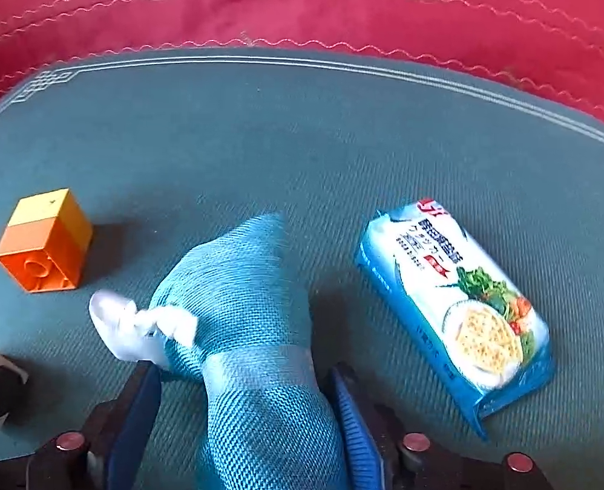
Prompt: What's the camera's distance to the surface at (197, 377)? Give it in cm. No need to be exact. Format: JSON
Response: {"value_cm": 10}

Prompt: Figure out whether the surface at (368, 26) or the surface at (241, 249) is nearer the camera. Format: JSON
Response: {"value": "surface at (241, 249)"}

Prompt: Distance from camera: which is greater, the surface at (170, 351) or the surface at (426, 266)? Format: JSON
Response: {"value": "surface at (426, 266)"}

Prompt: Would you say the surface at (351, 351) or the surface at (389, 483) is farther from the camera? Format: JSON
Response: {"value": "surface at (351, 351)"}

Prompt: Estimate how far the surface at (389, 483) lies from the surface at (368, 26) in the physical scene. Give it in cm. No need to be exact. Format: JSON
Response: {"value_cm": 42}

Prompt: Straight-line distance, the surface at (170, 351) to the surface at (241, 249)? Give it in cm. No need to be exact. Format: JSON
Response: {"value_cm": 4}

